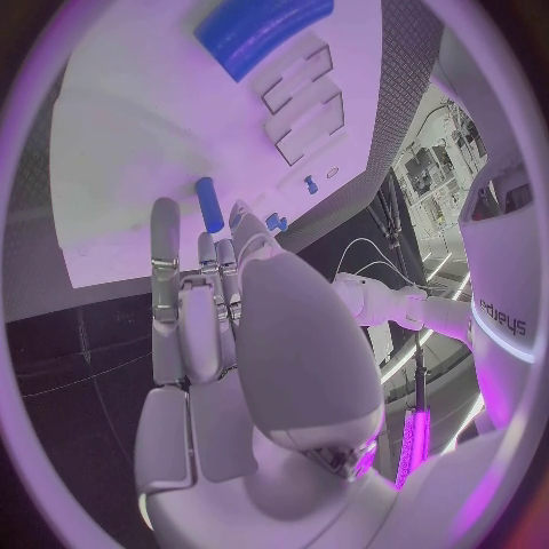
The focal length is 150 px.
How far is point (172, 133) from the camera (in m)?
0.077
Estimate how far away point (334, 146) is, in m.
0.168
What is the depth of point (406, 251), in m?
1.032
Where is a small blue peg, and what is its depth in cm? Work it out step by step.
Location: (209, 205)
Edge pixels: (202, 177), (216, 233)
Span in the image = √((216 − 202)² + (233 − 177)²) = 58 px
Real span ≈ 4.5 cm
Depth = focal length × real span ÷ span in the image = 150 × 4.5 ÷ 58 = 11.6 cm
